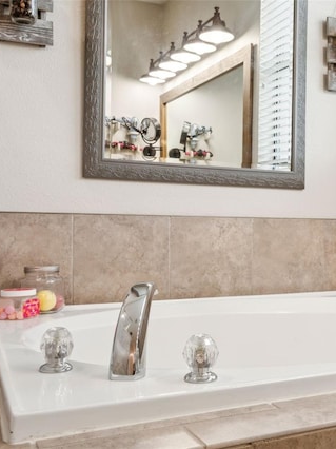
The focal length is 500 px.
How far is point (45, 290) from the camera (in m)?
1.73
